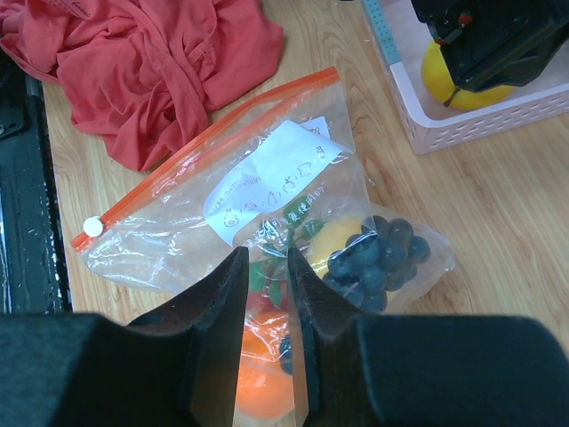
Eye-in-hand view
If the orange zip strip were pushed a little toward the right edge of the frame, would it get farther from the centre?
no
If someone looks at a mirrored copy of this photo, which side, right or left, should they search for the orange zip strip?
right
